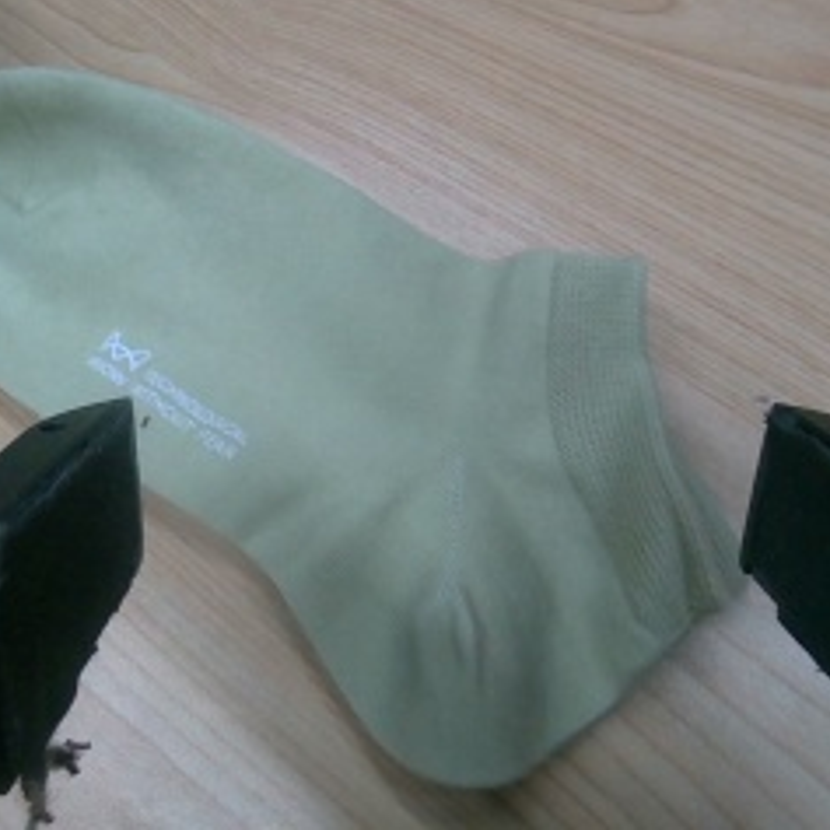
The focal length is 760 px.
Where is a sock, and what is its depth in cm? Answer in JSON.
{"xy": [390, 390], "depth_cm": 15.1}
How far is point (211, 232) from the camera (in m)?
0.167
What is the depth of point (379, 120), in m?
0.192
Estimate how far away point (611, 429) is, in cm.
13.7
